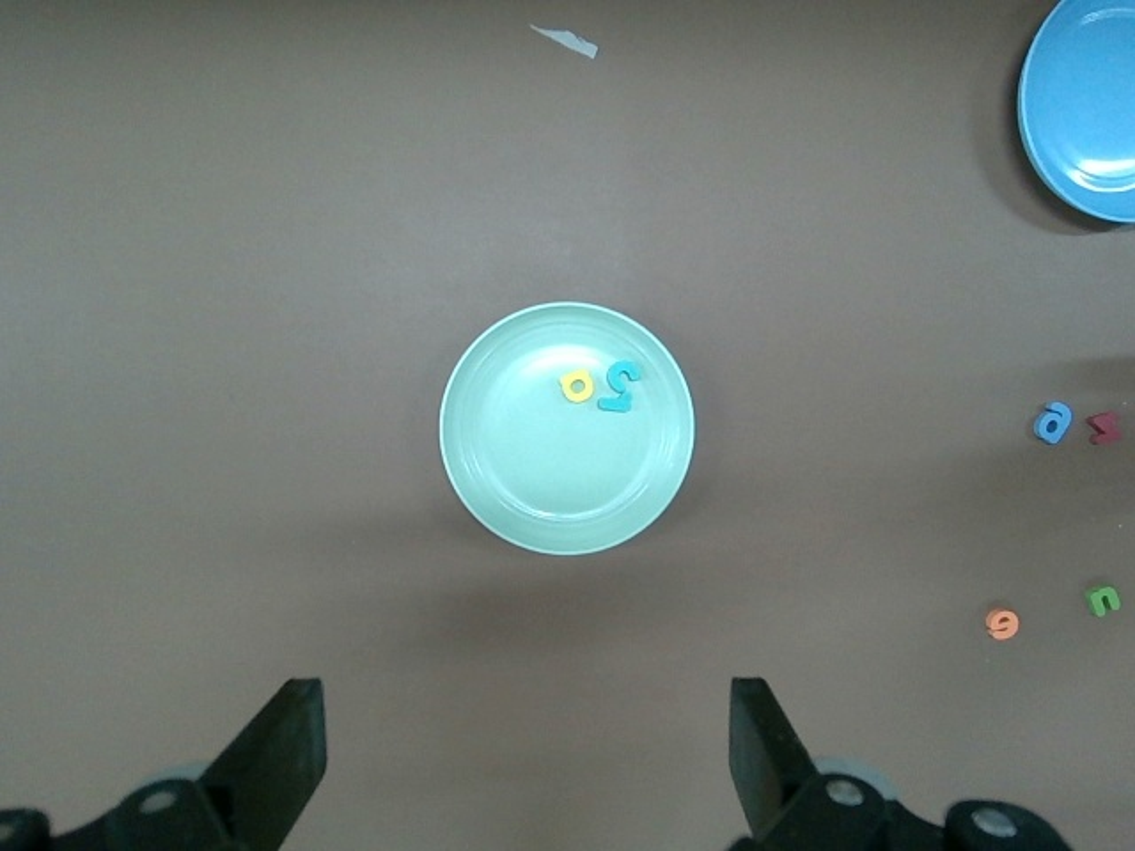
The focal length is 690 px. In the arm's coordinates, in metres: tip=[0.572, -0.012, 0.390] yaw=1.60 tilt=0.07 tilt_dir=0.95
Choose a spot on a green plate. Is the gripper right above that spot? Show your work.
Green plate: pixel (564, 447)
Spot straight below the gripper: (534, 448)
Offset right in the picture: about 0.024 m
Offset up in the picture: about 0.000 m
Picture right, in the arm's axes = (cos(yaw), sin(yaw)) = (cos(1.60), sin(1.60)) = (-0.029, 1.000)
Picture up, in the arm's axes = (-sin(yaw), cos(yaw)) = (-1.000, -0.029)
Move = offset right * picture right + offset up * picture up = 0.024 * (-0.029, 1.000) + 0.000 * (-1.000, -0.029) = (-0.001, 0.024) m
Target = tip + move = (0.572, -0.012) + (-0.001, 0.024) = (0.571, 0.012) m
Length of the move = sqrt((-0.001)^2 + 0.024^2) = 0.024 m
Lined up (within 0.02 m)? 0.024 >= 0.02, so no
